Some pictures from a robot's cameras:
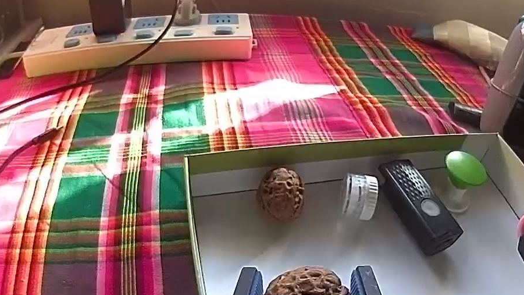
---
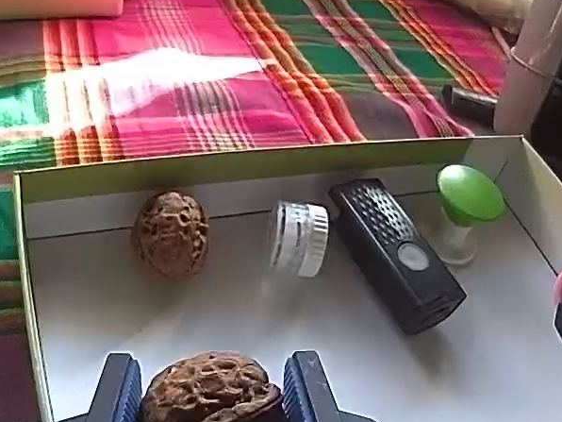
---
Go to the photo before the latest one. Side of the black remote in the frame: right.
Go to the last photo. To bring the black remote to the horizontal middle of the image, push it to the left.
